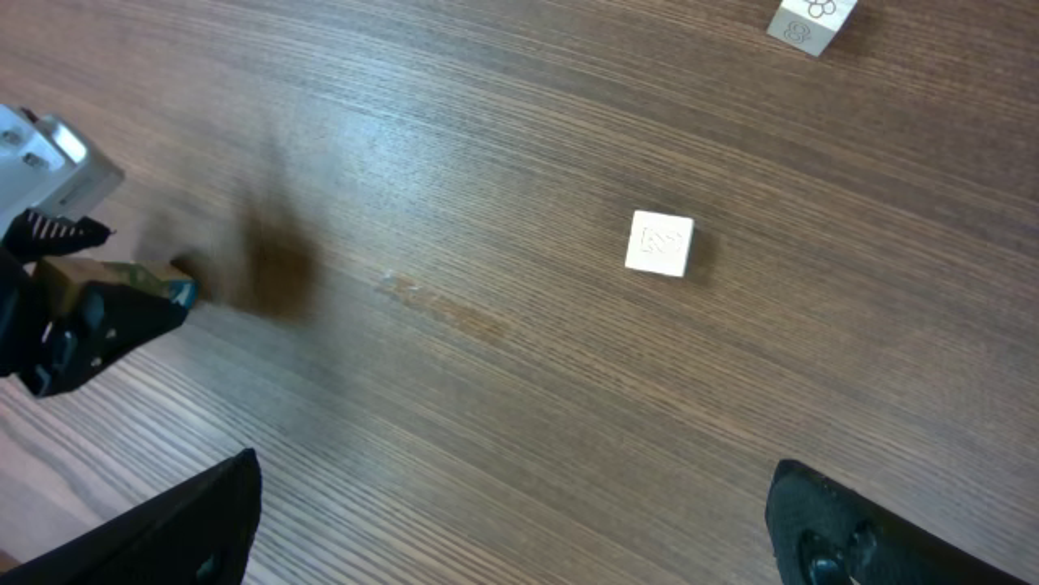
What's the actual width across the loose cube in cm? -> Probably around 3.1 centimeters.
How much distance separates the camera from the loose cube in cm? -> Close to 27.6 centimeters.
